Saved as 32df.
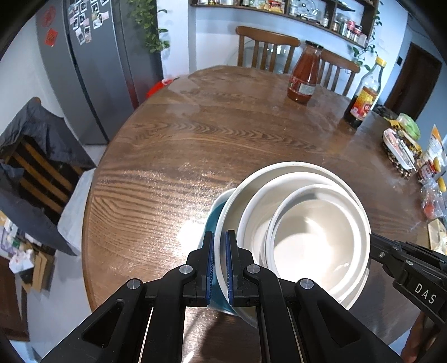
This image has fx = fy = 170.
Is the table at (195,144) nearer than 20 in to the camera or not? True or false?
True.
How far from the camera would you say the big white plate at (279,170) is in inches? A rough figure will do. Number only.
5
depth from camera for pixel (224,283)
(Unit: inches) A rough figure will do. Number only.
4
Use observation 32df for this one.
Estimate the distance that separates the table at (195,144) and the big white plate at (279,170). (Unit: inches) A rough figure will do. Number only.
7
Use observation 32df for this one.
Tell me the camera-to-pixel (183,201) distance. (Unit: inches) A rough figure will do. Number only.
9
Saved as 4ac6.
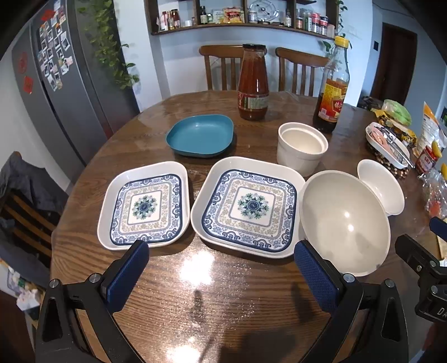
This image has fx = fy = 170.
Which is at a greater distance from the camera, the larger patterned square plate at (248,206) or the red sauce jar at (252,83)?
red sauce jar
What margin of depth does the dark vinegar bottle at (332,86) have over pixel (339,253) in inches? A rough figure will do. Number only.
3
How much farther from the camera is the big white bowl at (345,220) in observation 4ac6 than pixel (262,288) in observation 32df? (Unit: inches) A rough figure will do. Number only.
5
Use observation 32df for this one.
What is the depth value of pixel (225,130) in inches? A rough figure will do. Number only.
12
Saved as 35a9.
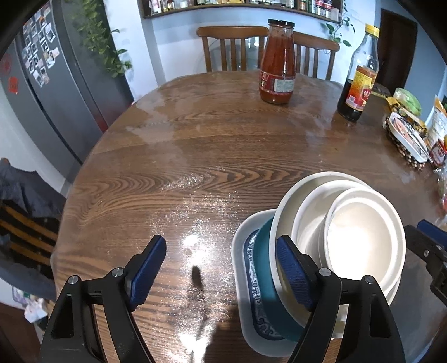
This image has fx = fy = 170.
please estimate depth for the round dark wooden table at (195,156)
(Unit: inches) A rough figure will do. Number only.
10
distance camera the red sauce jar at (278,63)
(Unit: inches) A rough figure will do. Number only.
9
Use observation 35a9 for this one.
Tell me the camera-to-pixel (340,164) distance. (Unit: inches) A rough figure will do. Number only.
9
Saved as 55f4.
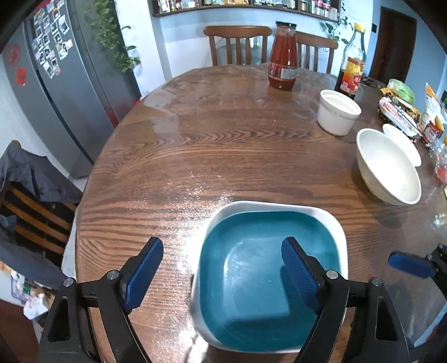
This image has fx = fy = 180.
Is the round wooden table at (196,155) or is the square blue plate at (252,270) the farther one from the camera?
round wooden table
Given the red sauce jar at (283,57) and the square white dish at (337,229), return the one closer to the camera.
square white dish
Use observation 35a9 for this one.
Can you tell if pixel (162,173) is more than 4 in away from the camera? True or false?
True.
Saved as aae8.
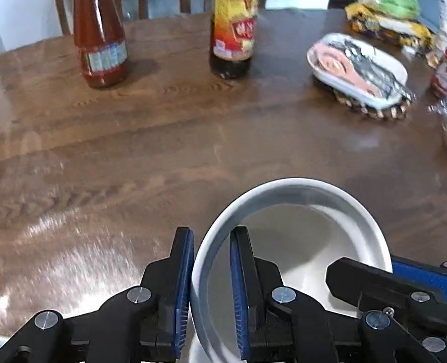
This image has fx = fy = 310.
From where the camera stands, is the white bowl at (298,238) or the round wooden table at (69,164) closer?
white bowl
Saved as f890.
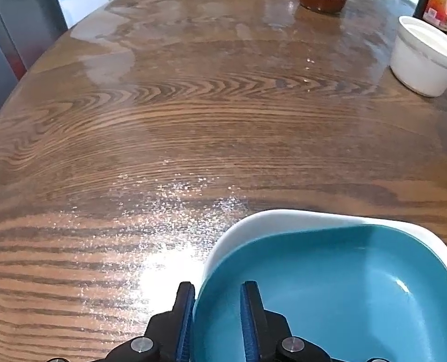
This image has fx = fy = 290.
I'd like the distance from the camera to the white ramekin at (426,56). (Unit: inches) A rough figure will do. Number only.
8
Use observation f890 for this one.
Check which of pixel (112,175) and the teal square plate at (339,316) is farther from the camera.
pixel (112,175)
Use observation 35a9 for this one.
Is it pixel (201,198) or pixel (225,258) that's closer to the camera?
pixel (225,258)
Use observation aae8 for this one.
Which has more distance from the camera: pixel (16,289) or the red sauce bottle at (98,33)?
red sauce bottle at (98,33)
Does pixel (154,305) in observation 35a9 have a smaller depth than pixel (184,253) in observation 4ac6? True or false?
True.
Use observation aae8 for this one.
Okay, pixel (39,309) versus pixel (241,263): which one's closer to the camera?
pixel (241,263)
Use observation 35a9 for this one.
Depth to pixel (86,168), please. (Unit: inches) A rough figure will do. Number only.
10
